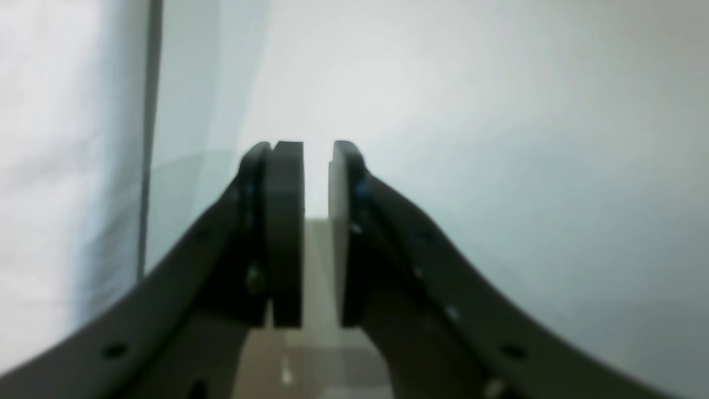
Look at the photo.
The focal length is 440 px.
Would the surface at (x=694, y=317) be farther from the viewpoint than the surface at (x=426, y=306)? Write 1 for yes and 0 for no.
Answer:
1
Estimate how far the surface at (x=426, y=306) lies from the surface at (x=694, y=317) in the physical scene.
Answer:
about 4.5 in
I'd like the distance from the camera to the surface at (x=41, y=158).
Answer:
about 4.7 in
